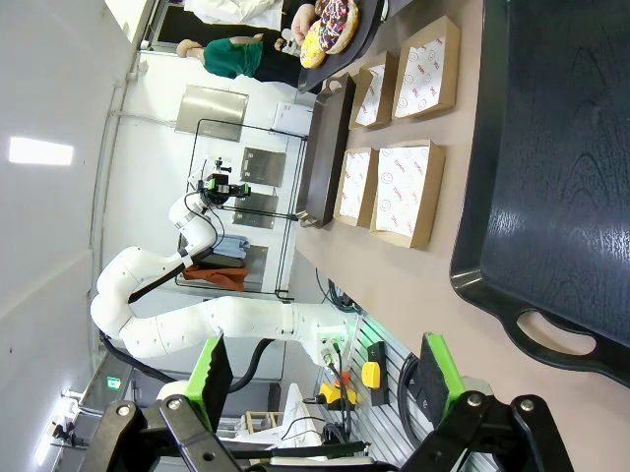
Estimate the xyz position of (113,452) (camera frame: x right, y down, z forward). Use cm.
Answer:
(-5.4, 5.5, 7.3)

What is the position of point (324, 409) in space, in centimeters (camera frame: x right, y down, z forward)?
(2.3, 48.5, 98.0)

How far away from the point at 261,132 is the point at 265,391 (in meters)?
3.390

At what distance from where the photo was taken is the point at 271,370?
450.2 cm

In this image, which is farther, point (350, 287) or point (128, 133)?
point (128, 133)

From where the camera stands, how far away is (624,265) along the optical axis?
7.61 inches

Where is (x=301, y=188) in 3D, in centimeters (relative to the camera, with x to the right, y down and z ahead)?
(-4.7, -18.0, 111.5)

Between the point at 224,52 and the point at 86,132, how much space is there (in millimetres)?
1766

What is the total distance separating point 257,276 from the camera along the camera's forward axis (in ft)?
14.552

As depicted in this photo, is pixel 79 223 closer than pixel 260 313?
No

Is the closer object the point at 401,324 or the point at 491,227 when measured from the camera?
the point at 491,227

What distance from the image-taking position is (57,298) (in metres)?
2.804

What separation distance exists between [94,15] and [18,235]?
208.8cm

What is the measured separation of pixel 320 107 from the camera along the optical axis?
3.404 ft

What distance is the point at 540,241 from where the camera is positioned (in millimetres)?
279

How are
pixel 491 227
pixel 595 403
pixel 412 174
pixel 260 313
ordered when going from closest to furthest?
pixel 595 403 → pixel 491 227 → pixel 412 174 → pixel 260 313

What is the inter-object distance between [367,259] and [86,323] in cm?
425.1

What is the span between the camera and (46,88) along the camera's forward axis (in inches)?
78.23

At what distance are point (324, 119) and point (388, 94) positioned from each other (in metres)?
0.399

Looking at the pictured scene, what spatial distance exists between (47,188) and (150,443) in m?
3.258

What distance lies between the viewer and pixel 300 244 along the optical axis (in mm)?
1072

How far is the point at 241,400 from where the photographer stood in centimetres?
445.2

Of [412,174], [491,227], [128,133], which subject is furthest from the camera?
[128,133]
